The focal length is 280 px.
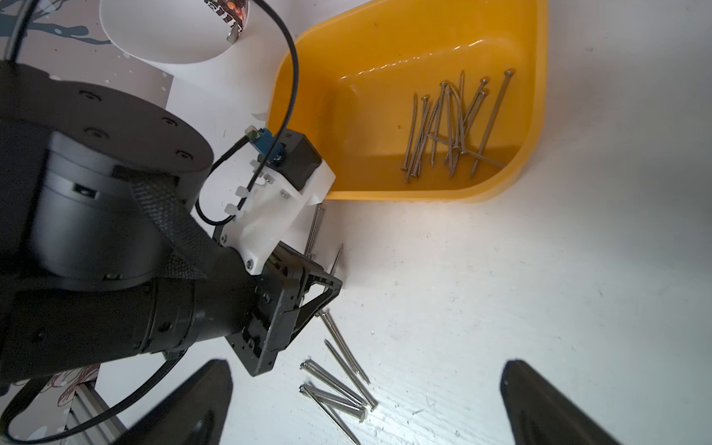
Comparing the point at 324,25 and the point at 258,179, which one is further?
the point at 324,25

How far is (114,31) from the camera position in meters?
0.271

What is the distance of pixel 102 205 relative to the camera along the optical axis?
0.324 ft

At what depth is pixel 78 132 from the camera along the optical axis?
90mm

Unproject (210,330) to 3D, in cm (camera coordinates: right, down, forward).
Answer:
(-8.4, 5.8, 16.9)

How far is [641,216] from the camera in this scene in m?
0.177

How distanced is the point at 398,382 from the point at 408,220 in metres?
0.130

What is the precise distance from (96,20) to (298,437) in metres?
0.732

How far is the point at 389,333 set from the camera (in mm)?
255

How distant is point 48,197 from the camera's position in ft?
0.310

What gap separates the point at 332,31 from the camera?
27.1 cm

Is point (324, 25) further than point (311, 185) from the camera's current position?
Yes

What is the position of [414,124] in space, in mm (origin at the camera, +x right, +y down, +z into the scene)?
(57, -89, 270)

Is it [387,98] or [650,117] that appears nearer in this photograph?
[650,117]

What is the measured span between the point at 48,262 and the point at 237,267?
8.2cm

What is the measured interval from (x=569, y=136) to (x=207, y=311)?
0.877 feet

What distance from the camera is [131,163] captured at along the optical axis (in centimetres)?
9.5
